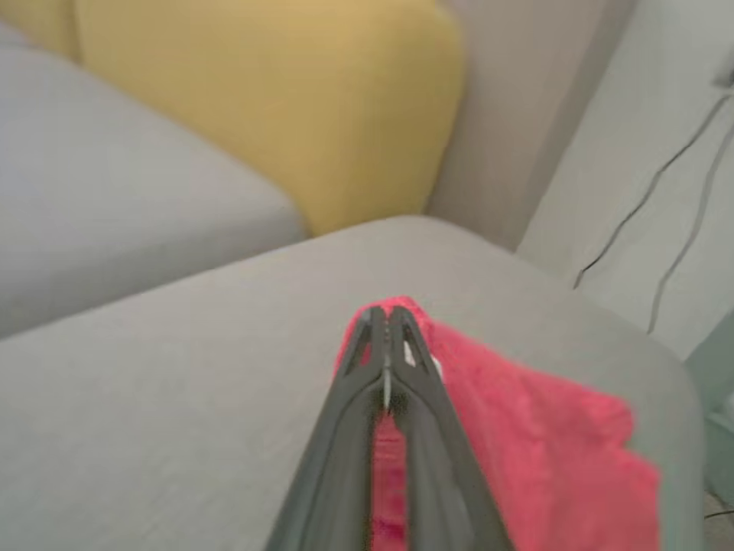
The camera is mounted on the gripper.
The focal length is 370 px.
the point at [690, 471] distance from lens ... 30.9 cm
the point at [104, 490] distance from lens ... 19.5 cm
the point at [42, 284] distance from lens ... 39.0 cm
the point at [254, 497] distance from lens ... 20.8 cm
the point at [394, 277] distance from lens ... 44.6 cm
the point at [686, 208] distance from lens ... 77.3 cm
